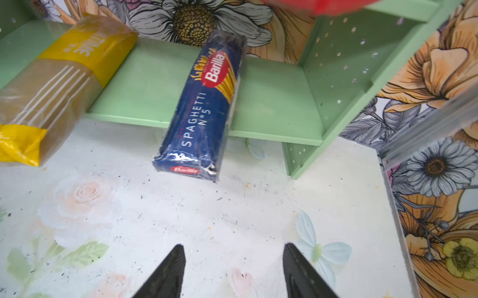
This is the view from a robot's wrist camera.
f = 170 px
(1) Estimate the sideways and vertical offset of the yellow bag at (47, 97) from the gripper's line of sight.
Solution: 0.18 metres left / 0.06 metres up
